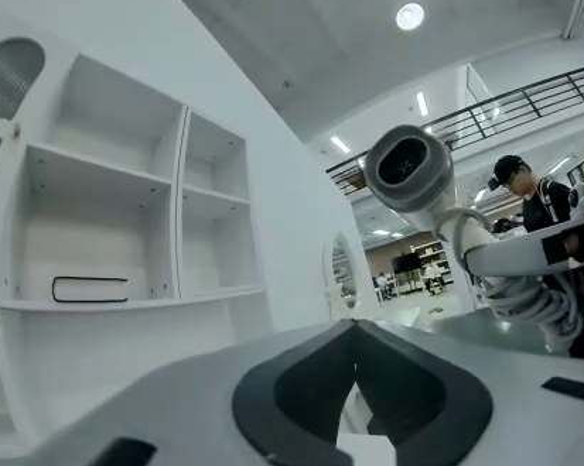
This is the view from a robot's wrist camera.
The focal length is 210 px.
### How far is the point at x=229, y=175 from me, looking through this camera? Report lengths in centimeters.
91.3 centimeters.

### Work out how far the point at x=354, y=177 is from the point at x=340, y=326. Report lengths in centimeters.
413.8 centimeters.

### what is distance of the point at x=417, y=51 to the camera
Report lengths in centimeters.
280.4 centimeters.

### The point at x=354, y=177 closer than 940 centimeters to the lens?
Yes.

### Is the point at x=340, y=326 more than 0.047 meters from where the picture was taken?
Yes.

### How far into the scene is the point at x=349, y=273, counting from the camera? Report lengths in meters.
1.746 meters.

